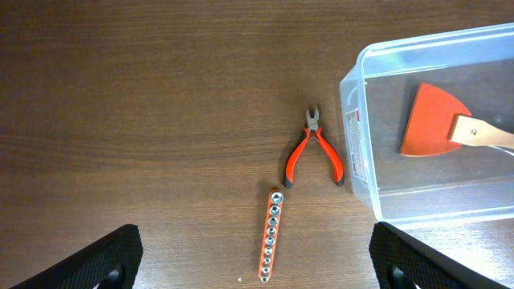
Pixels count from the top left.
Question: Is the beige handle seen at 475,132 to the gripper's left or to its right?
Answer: Right

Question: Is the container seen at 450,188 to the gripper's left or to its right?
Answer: Right

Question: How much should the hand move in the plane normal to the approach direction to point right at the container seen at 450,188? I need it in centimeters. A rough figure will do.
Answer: Right 26 cm / down 14 cm

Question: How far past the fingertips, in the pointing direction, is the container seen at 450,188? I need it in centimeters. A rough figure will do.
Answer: 22 cm

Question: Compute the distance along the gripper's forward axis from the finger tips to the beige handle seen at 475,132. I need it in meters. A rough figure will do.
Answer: 0.23 m

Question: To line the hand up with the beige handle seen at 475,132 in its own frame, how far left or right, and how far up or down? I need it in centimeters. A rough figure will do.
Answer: Right 28 cm / down 6 cm

